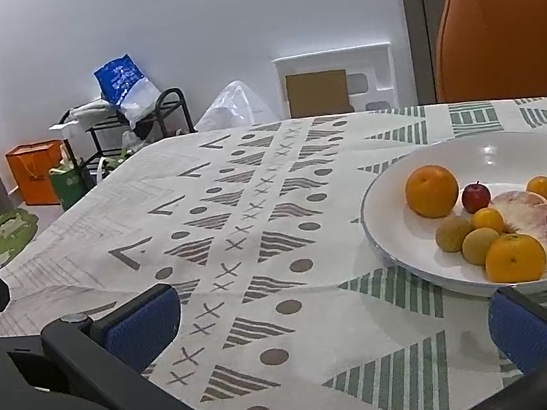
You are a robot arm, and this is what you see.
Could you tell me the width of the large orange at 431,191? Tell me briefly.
4.3cm

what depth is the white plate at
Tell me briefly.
I'd estimate 41.1cm.

